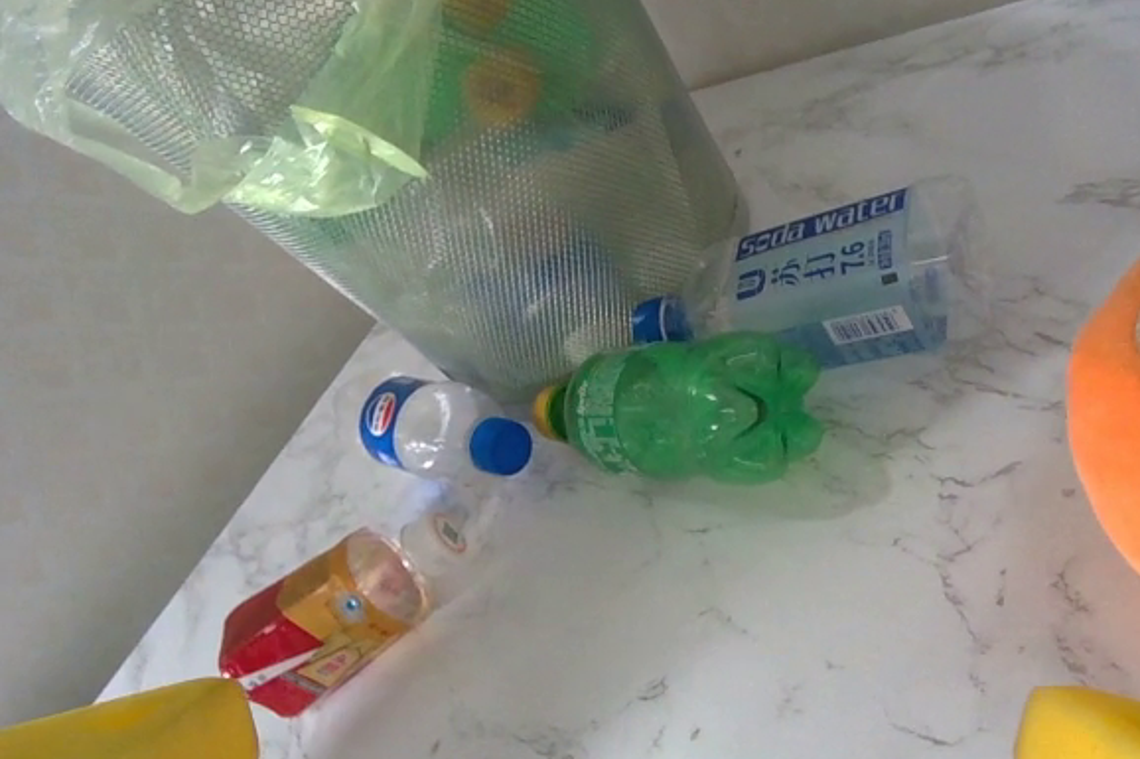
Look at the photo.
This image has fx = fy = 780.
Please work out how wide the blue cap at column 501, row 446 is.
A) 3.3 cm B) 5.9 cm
A) 3.3 cm
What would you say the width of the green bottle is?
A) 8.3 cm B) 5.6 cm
B) 5.6 cm
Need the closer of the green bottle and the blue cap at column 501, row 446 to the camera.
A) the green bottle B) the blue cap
A) the green bottle
